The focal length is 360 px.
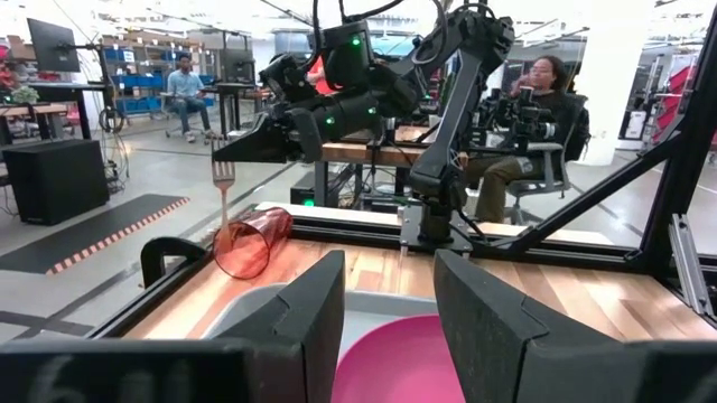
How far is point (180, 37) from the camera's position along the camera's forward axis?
16.688 feet

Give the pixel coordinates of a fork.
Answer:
(222,190)

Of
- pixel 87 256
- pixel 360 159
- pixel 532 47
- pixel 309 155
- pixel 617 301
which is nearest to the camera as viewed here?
pixel 309 155

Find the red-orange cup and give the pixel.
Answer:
(252,240)

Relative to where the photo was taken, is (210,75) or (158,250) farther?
(210,75)

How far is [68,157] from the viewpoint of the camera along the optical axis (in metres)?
2.762

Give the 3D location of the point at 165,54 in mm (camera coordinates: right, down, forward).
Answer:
(-2805, -2154, 5153)

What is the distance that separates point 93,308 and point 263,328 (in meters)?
2.252

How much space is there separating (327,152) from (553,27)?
170.68 inches

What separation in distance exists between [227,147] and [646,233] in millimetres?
654

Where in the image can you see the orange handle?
(225, 218)

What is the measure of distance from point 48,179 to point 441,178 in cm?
314.6

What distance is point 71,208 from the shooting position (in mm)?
2802

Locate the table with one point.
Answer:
[527,290]

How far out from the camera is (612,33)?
404.8 cm

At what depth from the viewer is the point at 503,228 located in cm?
73.1

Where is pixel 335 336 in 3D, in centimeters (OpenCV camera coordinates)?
(-0.6, 3.1, 8.6)

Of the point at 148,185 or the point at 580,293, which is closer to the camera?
the point at 580,293

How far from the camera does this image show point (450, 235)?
0.661m

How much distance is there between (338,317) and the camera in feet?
0.299

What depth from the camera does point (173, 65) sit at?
5206mm
